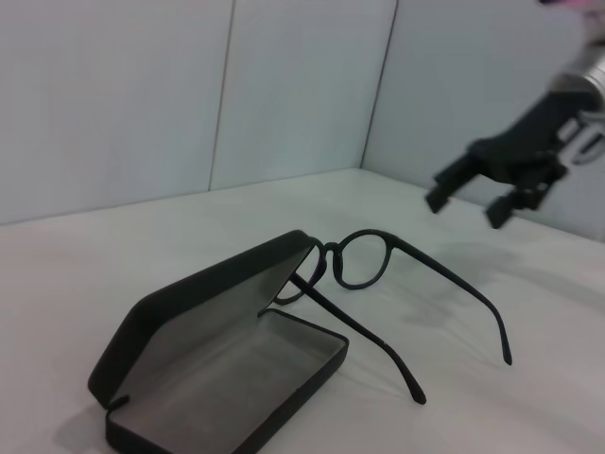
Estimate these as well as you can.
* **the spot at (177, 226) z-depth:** 58 cm
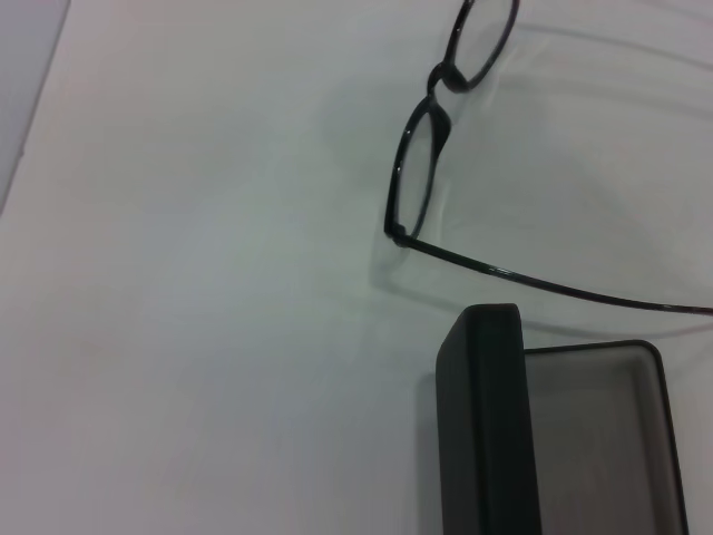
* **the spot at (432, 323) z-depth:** 30 cm
